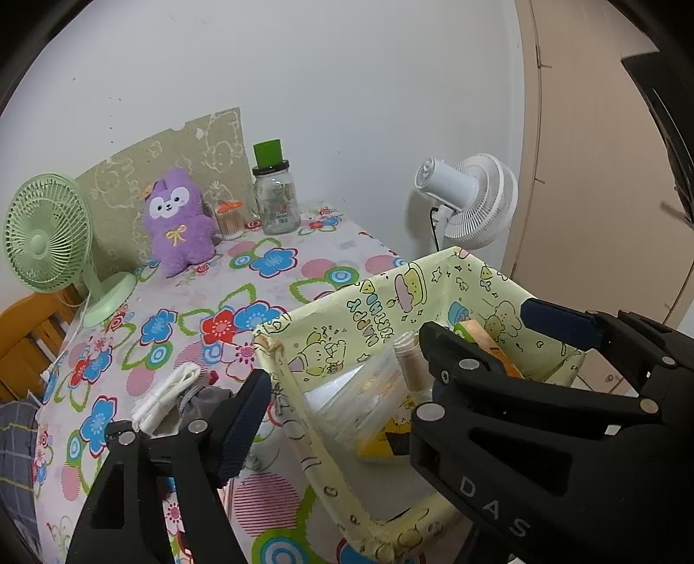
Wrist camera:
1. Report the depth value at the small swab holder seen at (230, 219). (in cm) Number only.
49.2
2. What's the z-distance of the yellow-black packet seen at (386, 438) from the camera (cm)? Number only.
16.8
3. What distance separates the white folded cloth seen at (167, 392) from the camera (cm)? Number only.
18.7
